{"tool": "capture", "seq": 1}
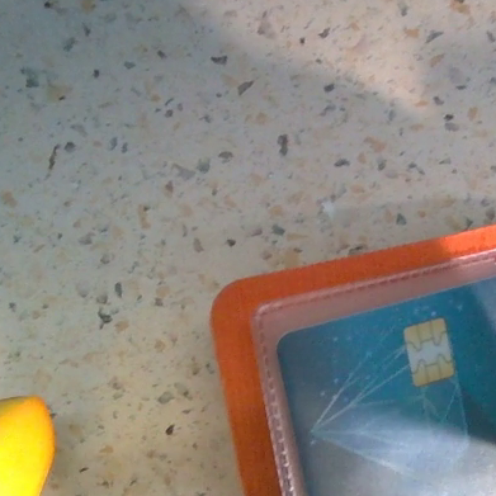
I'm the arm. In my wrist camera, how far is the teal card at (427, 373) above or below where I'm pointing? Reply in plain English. In the wrist view, the vertical jog that puts the tool tip in line with the teal card at (427, 373) is 1.1 cm up.
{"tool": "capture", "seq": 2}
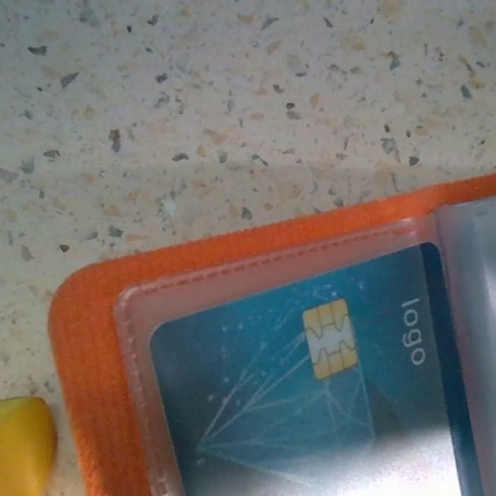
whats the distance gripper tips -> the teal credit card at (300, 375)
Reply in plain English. The separation between the fingertips and the teal credit card at (300, 375) measures 1.1 cm.
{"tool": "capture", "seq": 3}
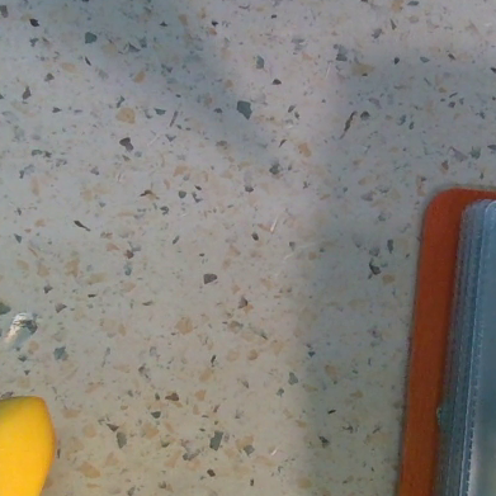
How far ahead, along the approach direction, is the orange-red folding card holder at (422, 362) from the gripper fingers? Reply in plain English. To be level with the orange-red folding card holder at (422, 362), the gripper must still advance 2.1 cm.
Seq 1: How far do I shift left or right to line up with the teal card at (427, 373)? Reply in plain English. The sideways correction needed to align the end effector with the teal card at (427, 373) is 2.4 cm to the right.
